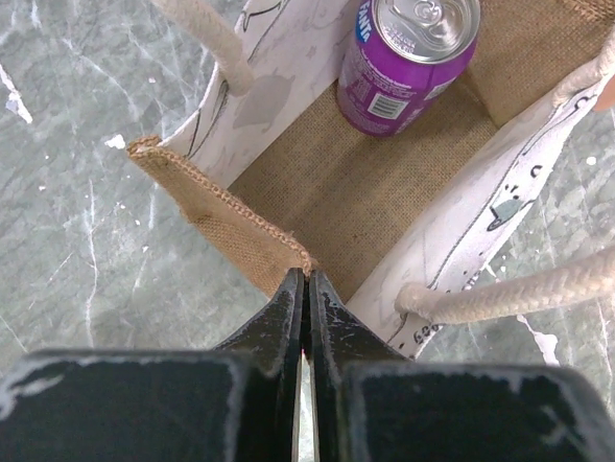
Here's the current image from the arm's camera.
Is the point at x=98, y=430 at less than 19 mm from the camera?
no
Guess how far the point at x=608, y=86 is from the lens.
approximately 291 mm
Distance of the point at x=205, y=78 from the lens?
approximately 308 mm
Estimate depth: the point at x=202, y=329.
approximately 295 mm
